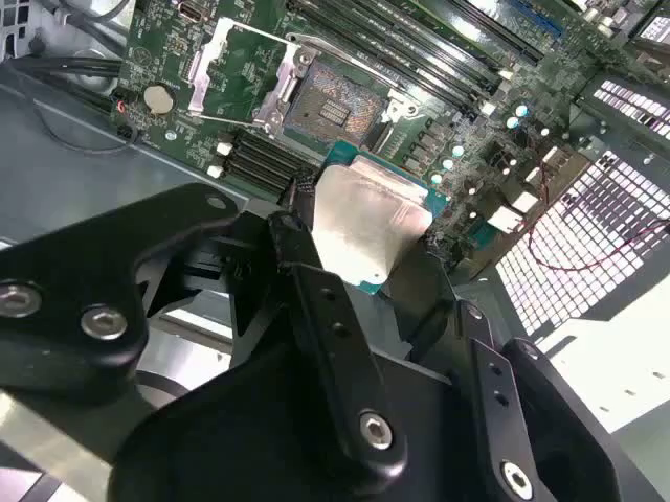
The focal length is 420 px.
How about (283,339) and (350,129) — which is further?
(350,129)

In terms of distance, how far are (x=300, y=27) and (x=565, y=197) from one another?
0.212 m

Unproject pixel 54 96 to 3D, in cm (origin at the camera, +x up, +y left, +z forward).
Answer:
(11.2, 20.3, 30.0)

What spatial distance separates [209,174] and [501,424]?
277 millimetres

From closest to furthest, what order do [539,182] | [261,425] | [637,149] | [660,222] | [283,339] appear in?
1. [261,425]
2. [283,339]
3. [660,222]
4. [637,149]
5. [539,182]

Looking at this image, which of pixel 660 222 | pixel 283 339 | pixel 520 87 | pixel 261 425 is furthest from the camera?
pixel 520 87

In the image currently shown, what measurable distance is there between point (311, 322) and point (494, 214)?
10.47 inches

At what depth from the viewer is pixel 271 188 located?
1.084ft

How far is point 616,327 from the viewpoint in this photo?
22.0 cm

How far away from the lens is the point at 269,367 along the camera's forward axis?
73 millimetres

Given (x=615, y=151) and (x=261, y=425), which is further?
(x=615, y=151)

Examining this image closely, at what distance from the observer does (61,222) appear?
0.218m

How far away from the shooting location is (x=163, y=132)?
308mm

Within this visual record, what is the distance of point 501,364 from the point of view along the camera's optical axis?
93 mm

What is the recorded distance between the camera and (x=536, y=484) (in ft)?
0.218

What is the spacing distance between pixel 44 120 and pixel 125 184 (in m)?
0.068

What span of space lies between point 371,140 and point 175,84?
0.469 ft

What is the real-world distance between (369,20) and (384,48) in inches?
0.78

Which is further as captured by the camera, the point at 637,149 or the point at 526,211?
the point at 526,211

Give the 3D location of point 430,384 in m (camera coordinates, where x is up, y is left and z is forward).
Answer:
(-0.028, -0.020, 0.086)

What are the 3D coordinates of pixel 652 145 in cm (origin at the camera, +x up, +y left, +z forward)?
(5.8, -17.8, 22.9)

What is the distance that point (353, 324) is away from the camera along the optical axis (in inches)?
3.18

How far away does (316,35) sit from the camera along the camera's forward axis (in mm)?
266
